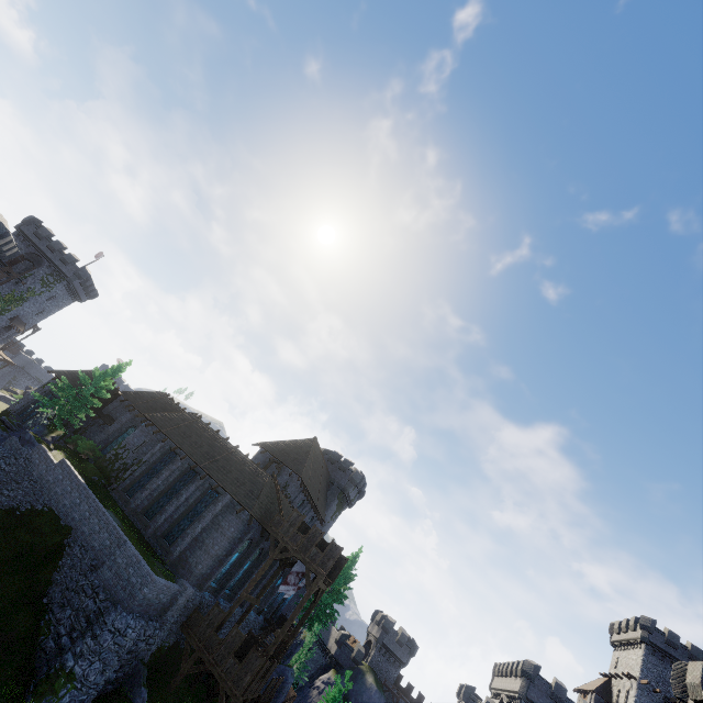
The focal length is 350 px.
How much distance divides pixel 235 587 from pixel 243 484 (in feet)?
31.2

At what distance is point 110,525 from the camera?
2316cm

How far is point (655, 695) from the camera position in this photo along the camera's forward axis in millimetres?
44969

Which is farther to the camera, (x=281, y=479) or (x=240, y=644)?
(x=281, y=479)

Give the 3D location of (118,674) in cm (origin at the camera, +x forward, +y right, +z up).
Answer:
(1959, -1301, -1803)

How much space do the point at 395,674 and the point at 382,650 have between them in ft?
12.4

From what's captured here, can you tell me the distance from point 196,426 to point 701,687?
3893cm

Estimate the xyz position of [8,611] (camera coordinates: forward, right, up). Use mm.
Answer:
(18938, -18494, -13996)

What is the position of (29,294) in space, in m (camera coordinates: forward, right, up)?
(53.22, -48.81, 8.56)

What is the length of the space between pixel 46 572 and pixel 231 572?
12.5 metres

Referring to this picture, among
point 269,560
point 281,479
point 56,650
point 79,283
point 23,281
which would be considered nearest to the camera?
point 56,650

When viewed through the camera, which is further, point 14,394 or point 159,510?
point 14,394

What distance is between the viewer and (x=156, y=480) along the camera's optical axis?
29.7 m

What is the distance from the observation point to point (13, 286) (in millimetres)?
52594

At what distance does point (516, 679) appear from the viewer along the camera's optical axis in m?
46.2

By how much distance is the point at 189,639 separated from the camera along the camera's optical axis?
938 inches

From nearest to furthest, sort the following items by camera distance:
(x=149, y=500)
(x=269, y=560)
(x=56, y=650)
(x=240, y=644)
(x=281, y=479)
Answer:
(x=56, y=650) < (x=240, y=644) < (x=269, y=560) < (x=149, y=500) < (x=281, y=479)

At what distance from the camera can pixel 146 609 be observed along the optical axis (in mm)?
20938

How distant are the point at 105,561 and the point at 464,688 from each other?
52.2 metres

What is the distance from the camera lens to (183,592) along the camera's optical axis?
22984 millimetres

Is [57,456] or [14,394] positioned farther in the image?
[14,394]

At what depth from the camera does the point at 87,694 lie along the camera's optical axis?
57.0 feet

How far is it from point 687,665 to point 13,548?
41.5 metres
